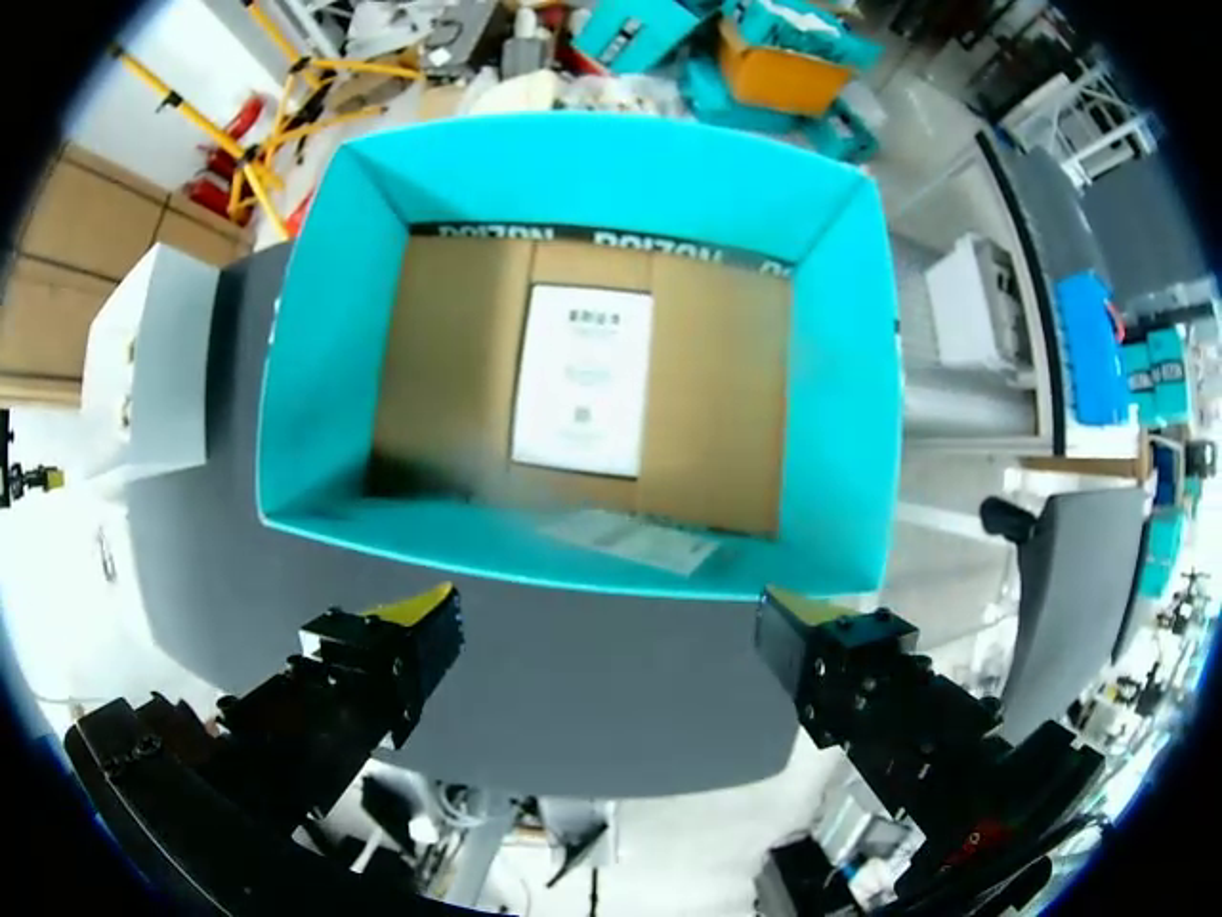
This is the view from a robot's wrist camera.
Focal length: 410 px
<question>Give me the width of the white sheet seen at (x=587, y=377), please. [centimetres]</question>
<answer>11.1 cm.</answer>
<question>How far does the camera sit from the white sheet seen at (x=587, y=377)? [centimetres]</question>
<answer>34.3 cm.</answer>
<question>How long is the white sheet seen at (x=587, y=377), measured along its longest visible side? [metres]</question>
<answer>0.163 m.</answer>
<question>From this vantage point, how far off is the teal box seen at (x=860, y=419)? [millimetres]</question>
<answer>235 mm.</answer>
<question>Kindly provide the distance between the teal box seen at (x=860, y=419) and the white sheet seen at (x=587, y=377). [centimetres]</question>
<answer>22.1 cm.</answer>
